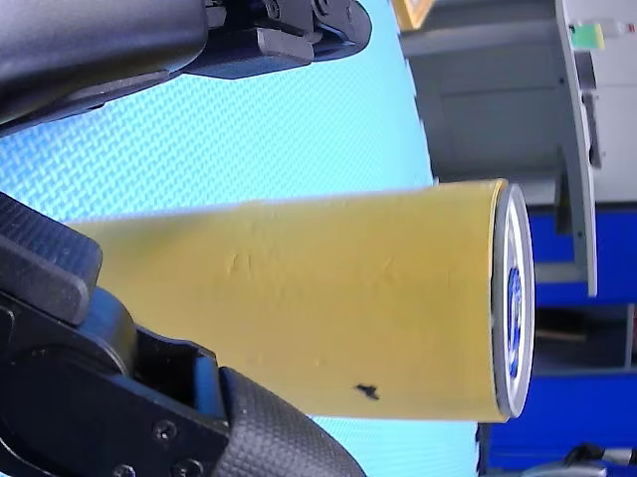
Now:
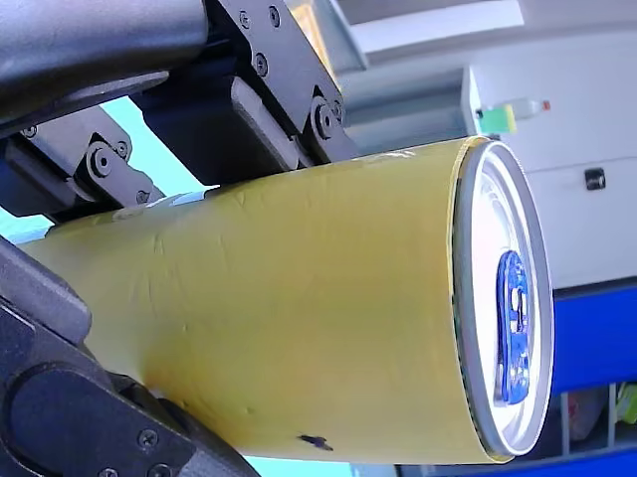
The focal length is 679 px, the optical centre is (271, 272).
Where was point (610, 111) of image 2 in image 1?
out of view
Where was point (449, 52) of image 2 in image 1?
out of view
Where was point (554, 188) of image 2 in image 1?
out of view
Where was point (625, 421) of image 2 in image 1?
out of view
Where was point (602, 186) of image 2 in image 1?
out of view
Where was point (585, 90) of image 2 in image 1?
out of view
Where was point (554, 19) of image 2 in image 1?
out of view
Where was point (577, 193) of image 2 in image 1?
out of view
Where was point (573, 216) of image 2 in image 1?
out of view
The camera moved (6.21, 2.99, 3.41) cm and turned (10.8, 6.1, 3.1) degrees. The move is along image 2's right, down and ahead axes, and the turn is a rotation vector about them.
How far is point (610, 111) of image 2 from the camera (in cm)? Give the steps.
In image 1: out of view, so can't triangulate
Depth ≈ 217.5 cm
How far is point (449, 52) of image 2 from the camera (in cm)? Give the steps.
In image 1: out of view, so can't triangulate
Depth ≈ 232.1 cm
